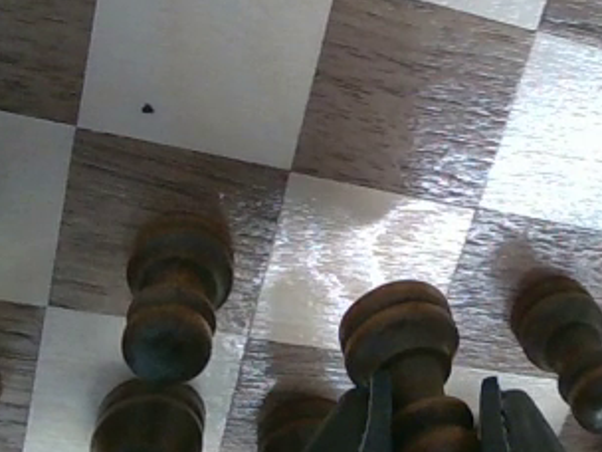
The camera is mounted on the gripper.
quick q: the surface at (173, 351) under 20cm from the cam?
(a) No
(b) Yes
(b) Yes
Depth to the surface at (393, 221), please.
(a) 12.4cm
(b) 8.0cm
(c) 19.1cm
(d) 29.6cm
(a) 12.4cm
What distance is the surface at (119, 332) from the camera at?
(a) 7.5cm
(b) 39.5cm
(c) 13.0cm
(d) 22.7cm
(c) 13.0cm
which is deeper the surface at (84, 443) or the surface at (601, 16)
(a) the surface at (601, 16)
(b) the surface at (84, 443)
(b) the surface at (84, 443)
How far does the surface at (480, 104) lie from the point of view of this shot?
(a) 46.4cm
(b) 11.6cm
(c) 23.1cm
(b) 11.6cm
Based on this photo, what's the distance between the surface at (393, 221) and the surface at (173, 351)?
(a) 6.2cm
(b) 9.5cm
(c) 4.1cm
(c) 4.1cm
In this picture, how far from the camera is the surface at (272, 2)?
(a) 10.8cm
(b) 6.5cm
(a) 10.8cm
